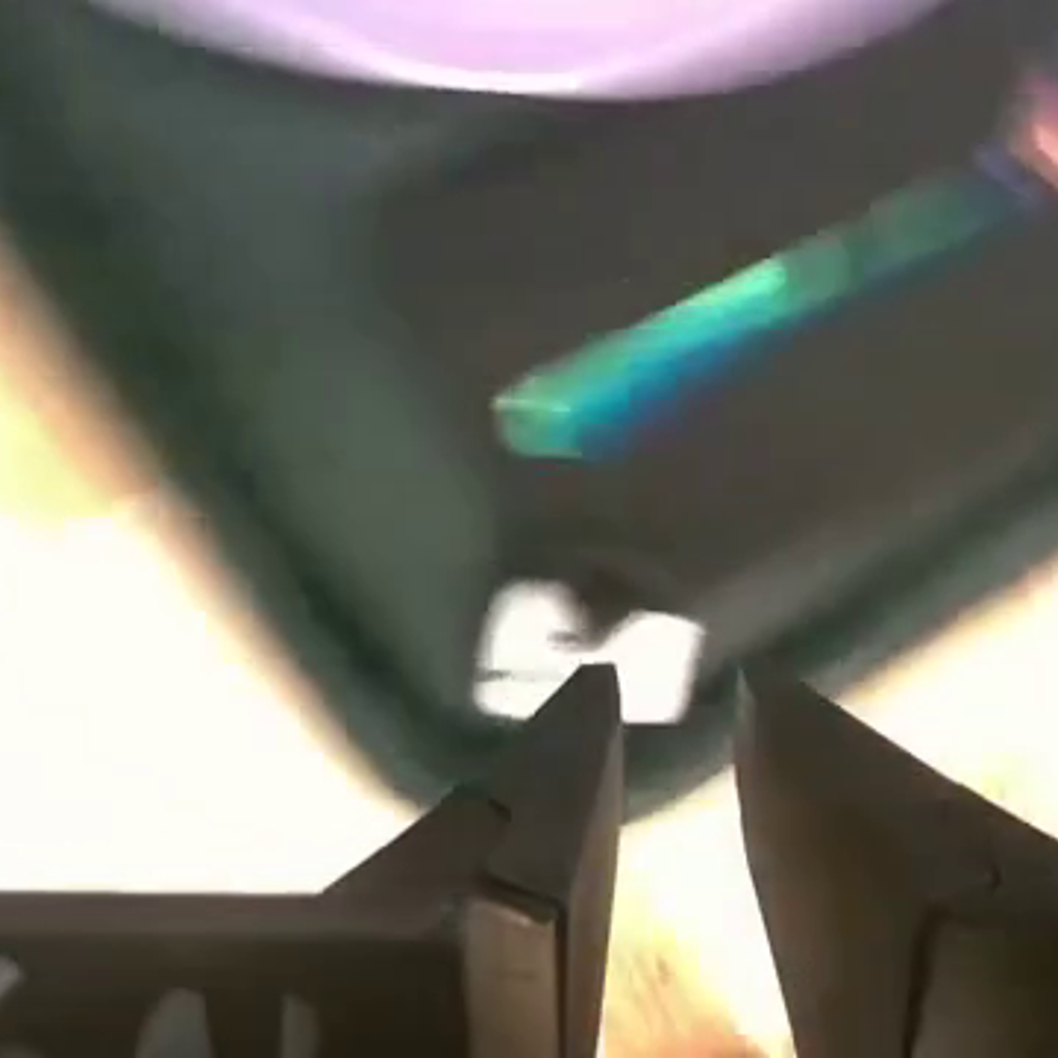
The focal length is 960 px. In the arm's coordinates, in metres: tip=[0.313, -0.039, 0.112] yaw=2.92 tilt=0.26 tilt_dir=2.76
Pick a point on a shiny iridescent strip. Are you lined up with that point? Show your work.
Shiny iridescent strip: at (821, 280)
Going straight down, the gripper lands at: (494, 416)
Error right in the image ≈ 0.080 m
Error up in the image ≈ 0.027 m
Image right, in the arm's axes = (cos(yaw), sin(yaw)) = (cos(2.92), sin(2.92)) = (-0.976, 0.220)
Image up, in the arm's axes = (-sin(yaw), cos(yaw)) = (-0.220, -0.976)
Move = error right × image right + error up × image up = 0.080 × (-0.976, 0.220) + 0.027 × (-0.220, -0.976) = (-0.084, -0.009) m
New position = tip + move = (0.313, -0.039) + (-0.084, -0.009) = (0.229, -0.048) m
Length of the move = √((-0.084)² + (-0.009)²) = 0.084 m
Lined up (within 0.02 m)? 0.084 ≥ 0.02, so no
